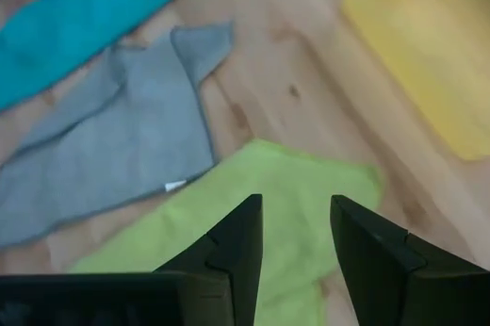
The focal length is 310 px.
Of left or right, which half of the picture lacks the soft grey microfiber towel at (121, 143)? Right
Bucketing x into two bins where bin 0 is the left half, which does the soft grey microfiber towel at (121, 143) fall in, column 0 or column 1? Column 0
